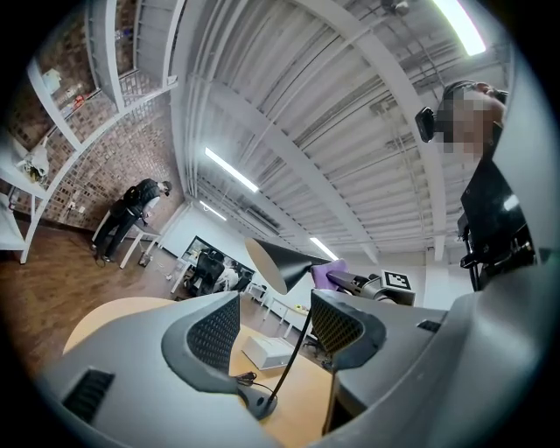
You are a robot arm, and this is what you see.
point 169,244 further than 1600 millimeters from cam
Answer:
Yes
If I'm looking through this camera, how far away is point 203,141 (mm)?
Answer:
2573 millimeters
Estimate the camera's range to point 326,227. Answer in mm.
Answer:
3370 millimeters
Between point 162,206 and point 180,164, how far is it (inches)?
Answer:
60.1 inches
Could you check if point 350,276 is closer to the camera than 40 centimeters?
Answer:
Yes
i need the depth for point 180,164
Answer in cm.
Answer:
283.2 centimeters
